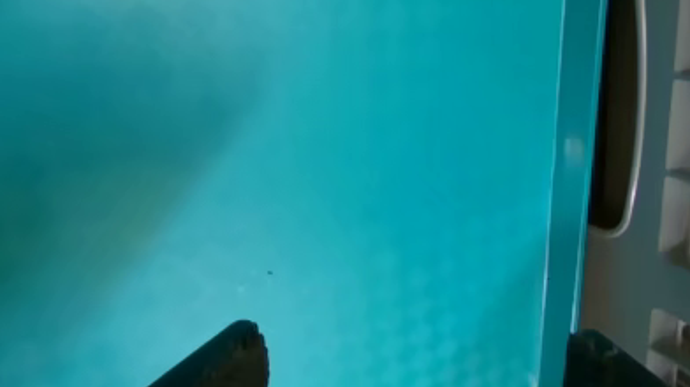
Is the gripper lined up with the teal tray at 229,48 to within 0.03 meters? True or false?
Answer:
false
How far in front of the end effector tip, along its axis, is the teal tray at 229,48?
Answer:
about 5.4 inches
